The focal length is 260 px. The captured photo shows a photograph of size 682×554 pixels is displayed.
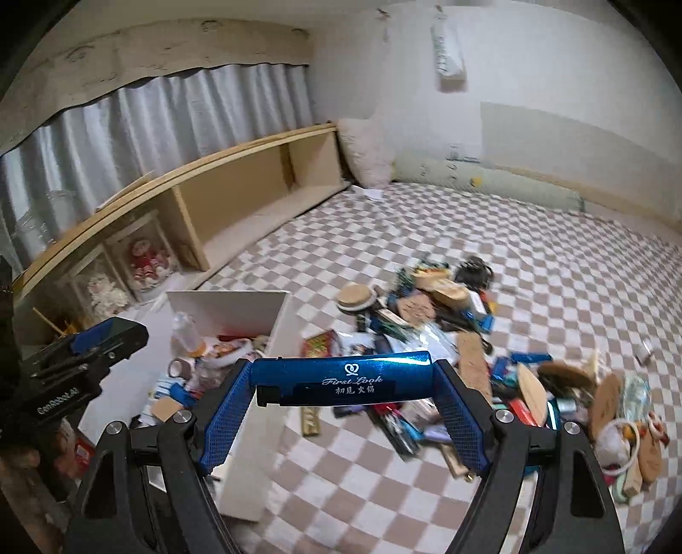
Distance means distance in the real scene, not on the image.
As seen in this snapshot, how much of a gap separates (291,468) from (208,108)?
3.696ft

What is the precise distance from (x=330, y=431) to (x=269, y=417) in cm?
9.0

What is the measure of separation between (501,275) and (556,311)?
0.161m

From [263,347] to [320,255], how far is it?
34.6 centimetres

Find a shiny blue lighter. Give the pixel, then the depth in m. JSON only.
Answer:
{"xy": [341, 377], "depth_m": 0.102}

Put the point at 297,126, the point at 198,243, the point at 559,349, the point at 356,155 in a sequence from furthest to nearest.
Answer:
the point at 297,126 > the point at 356,155 > the point at 198,243 > the point at 559,349

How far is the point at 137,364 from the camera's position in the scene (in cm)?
33.0

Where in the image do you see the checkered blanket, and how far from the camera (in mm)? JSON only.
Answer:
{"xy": [533, 264], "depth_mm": 533}

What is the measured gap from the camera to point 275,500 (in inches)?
9.45

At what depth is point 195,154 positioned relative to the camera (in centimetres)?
77.9

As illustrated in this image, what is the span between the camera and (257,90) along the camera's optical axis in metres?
0.867

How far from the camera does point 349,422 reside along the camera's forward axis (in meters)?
0.333

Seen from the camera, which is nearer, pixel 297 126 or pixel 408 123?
pixel 408 123

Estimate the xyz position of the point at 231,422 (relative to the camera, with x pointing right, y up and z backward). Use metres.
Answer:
(-0.039, -0.045, -0.079)

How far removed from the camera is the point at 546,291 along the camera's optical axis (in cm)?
45.6

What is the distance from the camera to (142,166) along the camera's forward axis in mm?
600

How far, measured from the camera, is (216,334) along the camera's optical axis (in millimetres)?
457

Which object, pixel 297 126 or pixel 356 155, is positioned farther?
pixel 297 126

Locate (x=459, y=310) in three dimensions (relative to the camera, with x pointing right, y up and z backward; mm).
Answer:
(210, -30, -443)
